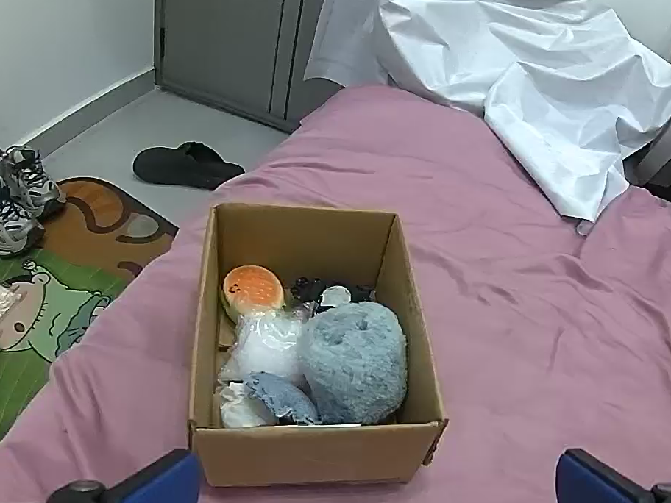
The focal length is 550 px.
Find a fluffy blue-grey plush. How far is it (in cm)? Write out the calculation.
Location: (354, 345)
Edges: (302, 365), (405, 361)
Size in the image = √((405 − 302)² + (365 − 361)²) = 103 px
Physical size ≈ 7.2 cm
Depth = focal length × physical size ÷ size in the image = 550 × 7.2 ÷ 103 = 38.4 cm
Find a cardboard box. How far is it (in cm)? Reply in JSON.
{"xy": [293, 242], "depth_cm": 45.2}
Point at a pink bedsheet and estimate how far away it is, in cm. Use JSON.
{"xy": [644, 341], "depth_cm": 53.1}
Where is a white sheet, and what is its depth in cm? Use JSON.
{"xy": [441, 3], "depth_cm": 77.5}
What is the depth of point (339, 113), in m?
0.719
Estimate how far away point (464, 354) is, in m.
0.483
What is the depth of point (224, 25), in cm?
136.2
